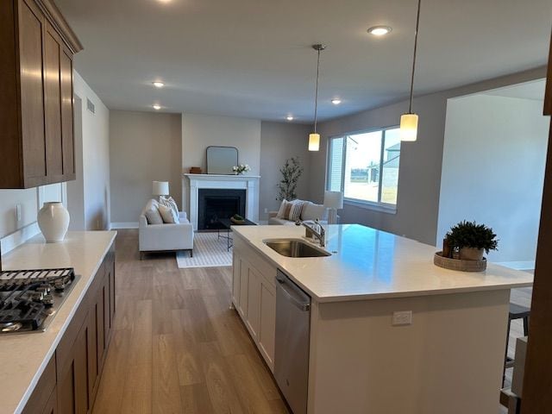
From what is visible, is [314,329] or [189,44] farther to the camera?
[189,44]

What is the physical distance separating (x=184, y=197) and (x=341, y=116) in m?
3.91

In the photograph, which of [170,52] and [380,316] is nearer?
[380,316]

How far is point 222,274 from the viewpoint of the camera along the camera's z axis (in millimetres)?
5027

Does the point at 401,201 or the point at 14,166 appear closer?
the point at 14,166

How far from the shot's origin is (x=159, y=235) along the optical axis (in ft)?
18.3

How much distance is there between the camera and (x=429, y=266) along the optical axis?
2.34 m

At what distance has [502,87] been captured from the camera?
443 centimetres

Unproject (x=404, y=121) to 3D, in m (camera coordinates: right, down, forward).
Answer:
(0.92, -0.61, 2.65)

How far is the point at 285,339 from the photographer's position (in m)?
2.17

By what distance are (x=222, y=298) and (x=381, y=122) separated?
14.3ft

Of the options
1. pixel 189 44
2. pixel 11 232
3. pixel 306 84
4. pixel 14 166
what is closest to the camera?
pixel 14 166

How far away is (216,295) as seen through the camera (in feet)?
13.8

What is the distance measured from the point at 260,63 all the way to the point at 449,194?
327cm

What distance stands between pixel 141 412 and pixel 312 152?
25.5 feet

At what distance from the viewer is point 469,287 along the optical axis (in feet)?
6.40

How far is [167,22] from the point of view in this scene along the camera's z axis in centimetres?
303

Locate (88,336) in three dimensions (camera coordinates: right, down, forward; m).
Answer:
(-1.01, 0.70, 2.00)

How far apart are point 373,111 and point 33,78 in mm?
5961

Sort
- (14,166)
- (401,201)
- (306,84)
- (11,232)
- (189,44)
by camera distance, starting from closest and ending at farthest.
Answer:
(14,166)
(11,232)
(189,44)
(306,84)
(401,201)

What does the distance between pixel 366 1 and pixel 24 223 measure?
2.97 metres

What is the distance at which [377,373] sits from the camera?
74.0 inches

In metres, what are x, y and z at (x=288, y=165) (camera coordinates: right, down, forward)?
(0.32, -1.06, 9.37)
